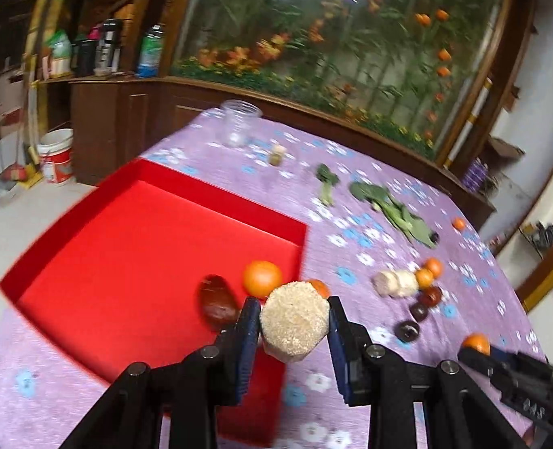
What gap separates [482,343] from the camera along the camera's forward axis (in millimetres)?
145

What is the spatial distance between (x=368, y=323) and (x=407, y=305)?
0.078m

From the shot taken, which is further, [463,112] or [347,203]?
[463,112]

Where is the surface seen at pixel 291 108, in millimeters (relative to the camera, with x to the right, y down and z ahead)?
(73, -622, 1233)

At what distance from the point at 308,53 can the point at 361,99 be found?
410 mm

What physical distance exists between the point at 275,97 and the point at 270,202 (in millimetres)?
1089

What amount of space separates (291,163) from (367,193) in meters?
0.168

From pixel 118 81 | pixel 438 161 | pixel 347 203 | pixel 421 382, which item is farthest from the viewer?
pixel 438 161

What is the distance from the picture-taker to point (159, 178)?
0.288 metres

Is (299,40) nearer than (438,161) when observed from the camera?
Yes

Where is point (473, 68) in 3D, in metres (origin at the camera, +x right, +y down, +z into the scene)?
(1.235, -1.048, 0.970)

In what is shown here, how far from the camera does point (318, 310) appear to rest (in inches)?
4.05

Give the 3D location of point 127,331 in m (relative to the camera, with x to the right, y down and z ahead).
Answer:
(-0.117, 0.080, 0.154)

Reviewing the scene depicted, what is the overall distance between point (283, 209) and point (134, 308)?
0.245 metres

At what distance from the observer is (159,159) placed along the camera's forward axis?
35.7 centimetres

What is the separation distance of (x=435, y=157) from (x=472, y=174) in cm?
29.6

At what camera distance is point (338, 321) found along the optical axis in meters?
0.094

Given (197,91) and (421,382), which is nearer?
(421,382)

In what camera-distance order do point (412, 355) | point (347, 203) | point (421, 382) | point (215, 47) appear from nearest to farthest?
1. point (421, 382)
2. point (412, 355)
3. point (347, 203)
4. point (215, 47)

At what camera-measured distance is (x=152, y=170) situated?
11.17 inches

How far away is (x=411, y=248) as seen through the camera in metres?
0.384

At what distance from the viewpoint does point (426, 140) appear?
1.322 meters

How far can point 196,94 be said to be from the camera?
1.189 metres
